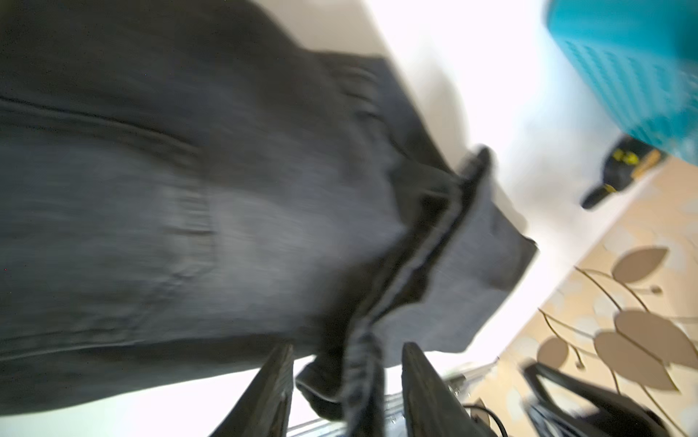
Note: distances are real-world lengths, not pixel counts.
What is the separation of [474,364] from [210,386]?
608 millimetres

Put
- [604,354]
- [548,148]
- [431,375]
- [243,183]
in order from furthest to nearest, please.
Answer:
[604,354]
[548,148]
[243,183]
[431,375]

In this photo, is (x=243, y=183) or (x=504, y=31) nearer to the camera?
(x=243, y=183)

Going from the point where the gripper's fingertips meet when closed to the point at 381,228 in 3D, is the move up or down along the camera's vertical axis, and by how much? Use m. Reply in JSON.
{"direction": "up", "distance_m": 0.045}

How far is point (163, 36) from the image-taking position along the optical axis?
9.0 cm

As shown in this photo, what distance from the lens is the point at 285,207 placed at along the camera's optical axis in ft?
0.43

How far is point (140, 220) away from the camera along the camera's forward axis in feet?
0.36

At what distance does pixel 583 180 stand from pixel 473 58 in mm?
334

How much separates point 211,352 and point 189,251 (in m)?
0.08

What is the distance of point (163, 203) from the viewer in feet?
0.36

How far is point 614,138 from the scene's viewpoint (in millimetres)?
339

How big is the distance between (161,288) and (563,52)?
0.32 meters

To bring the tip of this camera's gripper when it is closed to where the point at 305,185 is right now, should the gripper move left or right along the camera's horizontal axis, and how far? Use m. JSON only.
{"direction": "left", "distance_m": 0.022}

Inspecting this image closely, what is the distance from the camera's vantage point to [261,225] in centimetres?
13.5

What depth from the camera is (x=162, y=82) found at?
95 mm

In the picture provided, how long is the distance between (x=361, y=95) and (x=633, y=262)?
82.8 centimetres

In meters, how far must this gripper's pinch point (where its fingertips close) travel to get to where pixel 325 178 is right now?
0.08

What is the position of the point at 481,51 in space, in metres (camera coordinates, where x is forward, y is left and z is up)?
(0.161, -0.088, 0.102)

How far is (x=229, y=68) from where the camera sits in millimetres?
100

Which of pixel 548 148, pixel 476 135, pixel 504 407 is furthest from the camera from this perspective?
pixel 504 407

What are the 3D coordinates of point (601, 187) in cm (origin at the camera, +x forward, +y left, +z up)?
(39.9, -41.6, 4.6)

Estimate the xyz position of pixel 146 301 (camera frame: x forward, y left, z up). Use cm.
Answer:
(12.9, 10.7, -4.2)

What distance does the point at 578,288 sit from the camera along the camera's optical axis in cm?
64.9

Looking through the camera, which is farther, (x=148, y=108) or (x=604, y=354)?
(x=604, y=354)

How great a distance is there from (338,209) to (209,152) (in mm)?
68

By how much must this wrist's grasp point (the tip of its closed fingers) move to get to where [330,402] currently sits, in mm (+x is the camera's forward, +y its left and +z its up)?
(107, 14, -91)

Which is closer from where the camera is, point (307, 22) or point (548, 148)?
point (307, 22)
